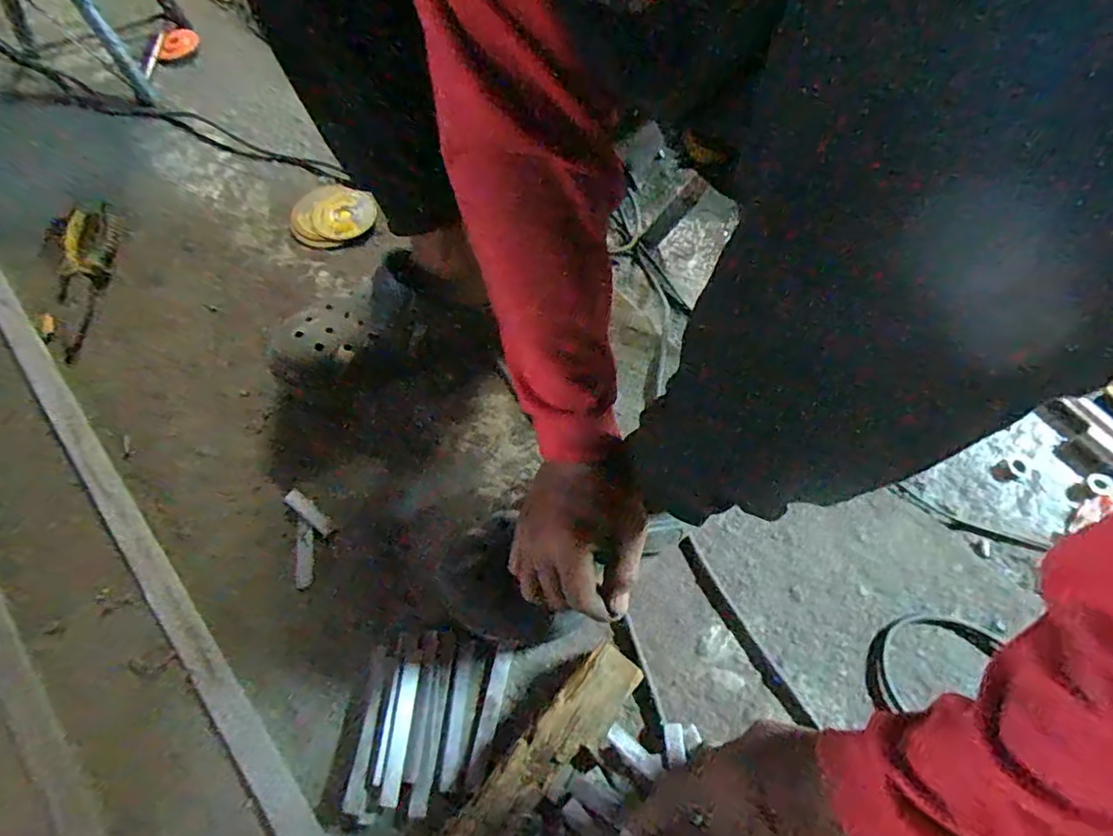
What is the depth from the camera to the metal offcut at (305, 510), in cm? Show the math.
Edges: (288, 492), (331, 533)
Real size across the view ~ 5.2 cm
Apparent size = sqrt((331 - 288)**2 + (533 - 492)**2) = 59 px
Focal length ~ 580 px
Distance = focal length * real size / apparent size = 580 * 5.2 / 59 = 51.1 cm
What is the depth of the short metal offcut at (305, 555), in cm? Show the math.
Edges: (302, 521), (302, 590)
Real size across the view ~ 5.9 cm
Apparent size = 590 - 521 = 69 px
Distance = focal length * real size / apparent size = 580 * 5.9 / 69 = 49.6 cm
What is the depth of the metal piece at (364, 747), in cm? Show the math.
Edges: (377, 650), (357, 825)
Real size across the view ~ 13.0 cm
Apparent size = sqrt((377 - 357)**2 + (825 - 650)**2) = 176 px
Distance = focal length * real size / apparent size = 580 * 13.0 / 176 = 42.8 cm
